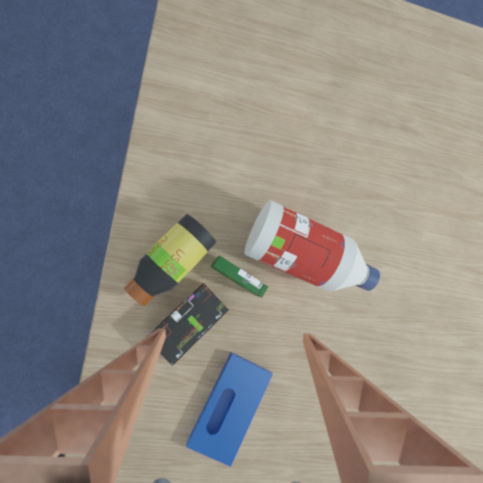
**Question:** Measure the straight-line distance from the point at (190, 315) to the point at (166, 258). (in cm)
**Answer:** 7.2 centimetres

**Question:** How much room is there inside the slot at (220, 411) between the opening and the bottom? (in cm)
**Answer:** 0.9 centimetres

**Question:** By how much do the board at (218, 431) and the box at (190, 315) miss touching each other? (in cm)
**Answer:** 4.1 centimetres

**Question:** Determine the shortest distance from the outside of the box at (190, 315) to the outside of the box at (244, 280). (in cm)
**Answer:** 2.0 centimetres

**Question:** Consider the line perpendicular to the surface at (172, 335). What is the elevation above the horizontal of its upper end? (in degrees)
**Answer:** 90°

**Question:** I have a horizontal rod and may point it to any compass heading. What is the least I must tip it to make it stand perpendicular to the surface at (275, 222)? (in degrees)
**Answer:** 83°

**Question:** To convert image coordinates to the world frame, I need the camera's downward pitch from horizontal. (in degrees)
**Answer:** 78°

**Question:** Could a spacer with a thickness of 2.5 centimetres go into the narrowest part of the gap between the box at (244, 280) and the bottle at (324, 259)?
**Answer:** Nope

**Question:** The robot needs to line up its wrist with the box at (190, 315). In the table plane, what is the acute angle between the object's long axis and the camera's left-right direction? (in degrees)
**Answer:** 43°

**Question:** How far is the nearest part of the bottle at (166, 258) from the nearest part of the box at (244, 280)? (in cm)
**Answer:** 1.2 centimetres

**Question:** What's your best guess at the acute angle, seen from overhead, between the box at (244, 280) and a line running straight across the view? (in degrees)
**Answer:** 32°

